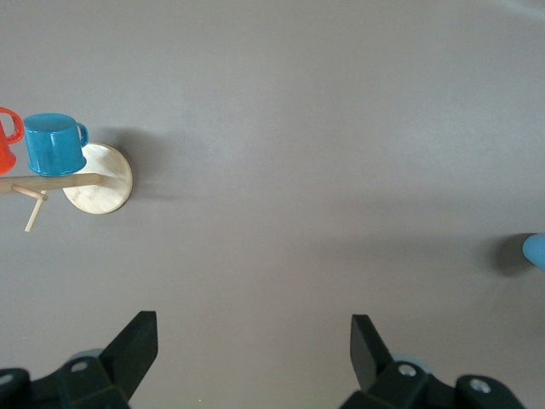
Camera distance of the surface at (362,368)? 13.2 cm
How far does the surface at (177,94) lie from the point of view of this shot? 58.9 cm
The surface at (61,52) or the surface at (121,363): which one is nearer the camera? the surface at (121,363)
